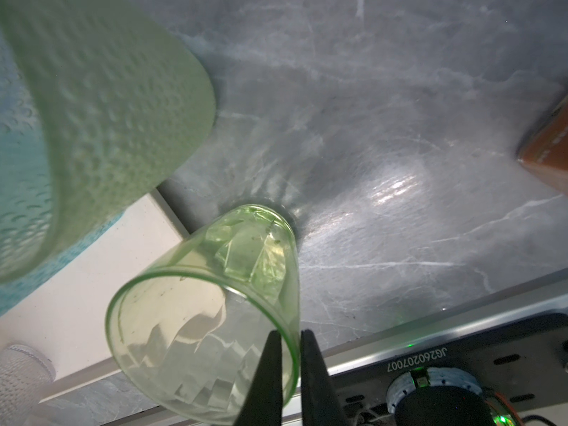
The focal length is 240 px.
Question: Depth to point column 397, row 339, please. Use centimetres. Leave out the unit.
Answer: 17.1

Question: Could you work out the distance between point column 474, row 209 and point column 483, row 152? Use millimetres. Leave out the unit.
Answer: 30

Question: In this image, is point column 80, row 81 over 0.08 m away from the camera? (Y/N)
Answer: N

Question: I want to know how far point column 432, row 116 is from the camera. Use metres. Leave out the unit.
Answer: 0.116

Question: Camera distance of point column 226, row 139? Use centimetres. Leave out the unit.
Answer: 13.8

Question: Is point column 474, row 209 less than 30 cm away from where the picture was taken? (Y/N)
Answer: Y

